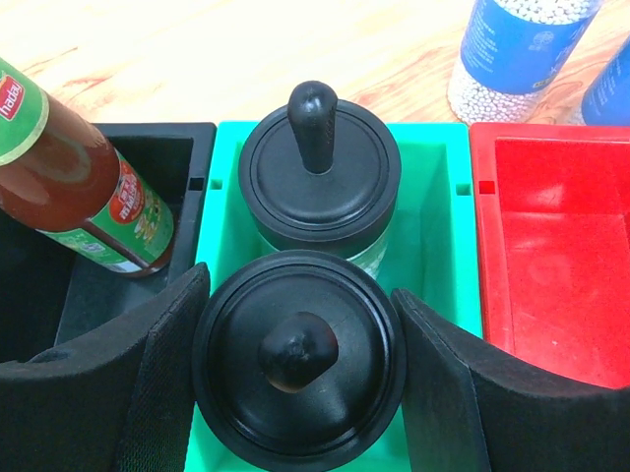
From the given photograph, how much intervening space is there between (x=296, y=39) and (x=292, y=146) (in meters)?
0.204

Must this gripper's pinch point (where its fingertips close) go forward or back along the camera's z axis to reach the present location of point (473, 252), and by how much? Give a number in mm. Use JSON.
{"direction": "forward", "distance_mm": 28}

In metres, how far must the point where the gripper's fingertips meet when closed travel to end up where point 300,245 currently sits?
0.018

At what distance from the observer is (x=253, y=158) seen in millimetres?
162

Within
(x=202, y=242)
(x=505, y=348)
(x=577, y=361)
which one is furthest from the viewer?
(x=577, y=361)

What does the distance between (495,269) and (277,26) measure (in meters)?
0.262

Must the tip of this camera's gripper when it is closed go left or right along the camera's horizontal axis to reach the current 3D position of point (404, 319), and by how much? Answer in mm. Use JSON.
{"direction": "right", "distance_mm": 25}

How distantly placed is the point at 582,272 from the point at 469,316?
12.1cm

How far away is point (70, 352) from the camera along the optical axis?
0.073m

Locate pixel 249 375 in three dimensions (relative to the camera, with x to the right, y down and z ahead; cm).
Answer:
(-1.2, 2.5, 7.5)

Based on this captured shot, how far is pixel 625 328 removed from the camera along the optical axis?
0.232 m

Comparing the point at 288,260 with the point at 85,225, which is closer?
the point at 288,260

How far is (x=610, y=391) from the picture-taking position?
3.3 centimetres

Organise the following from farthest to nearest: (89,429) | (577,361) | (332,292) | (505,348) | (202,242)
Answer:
(577,361) → (202,242) → (505,348) → (332,292) → (89,429)

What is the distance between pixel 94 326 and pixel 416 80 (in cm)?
27.2

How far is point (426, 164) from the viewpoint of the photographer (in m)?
0.215

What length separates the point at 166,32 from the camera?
0.340 meters

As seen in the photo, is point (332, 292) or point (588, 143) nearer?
point (332, 292)

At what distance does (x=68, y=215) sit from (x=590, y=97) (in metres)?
0.269

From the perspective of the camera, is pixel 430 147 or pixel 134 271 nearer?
pixel 430 147

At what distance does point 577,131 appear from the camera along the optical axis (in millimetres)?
193

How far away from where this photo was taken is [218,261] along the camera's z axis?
18.5 centimetres

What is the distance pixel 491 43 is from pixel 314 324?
7.94 inches

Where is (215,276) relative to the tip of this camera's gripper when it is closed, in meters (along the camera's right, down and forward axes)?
(-0.042, -0.003, 0.033)

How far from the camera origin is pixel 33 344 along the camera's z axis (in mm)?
239

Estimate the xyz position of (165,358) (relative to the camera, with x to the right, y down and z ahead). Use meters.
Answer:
(-0.033, 0.027, 0.092)

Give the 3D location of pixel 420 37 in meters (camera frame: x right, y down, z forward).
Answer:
(0.079, -0.149, 0.318)
